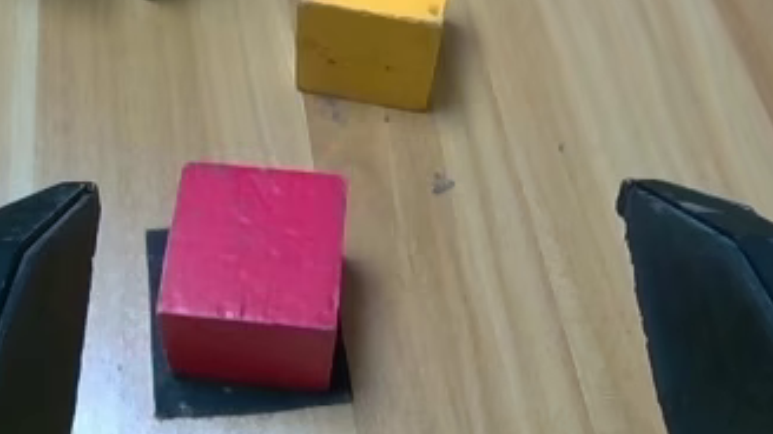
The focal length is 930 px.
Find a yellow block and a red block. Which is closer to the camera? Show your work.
Yellow block: at (373, 3), depth ≈ 24.8 cm
Red block: at (246, 310), depth ≈ 19.9 cm
Compare the depths: 19.9 < 24.8
Closer: red block
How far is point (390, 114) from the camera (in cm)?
27.5
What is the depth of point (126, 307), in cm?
24.2
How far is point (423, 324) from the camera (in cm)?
23.8
